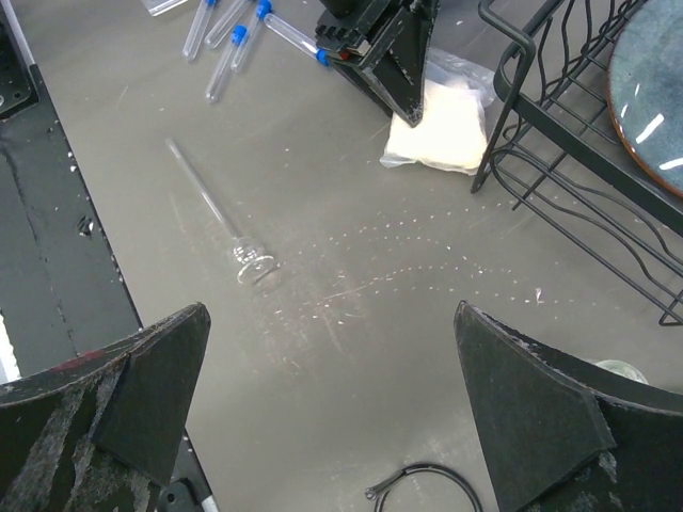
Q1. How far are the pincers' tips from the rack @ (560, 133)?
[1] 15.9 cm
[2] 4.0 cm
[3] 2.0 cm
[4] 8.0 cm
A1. 1

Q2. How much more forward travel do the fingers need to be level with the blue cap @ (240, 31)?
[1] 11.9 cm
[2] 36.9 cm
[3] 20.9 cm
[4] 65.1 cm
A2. 2

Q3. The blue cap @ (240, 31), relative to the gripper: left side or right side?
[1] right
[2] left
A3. 2

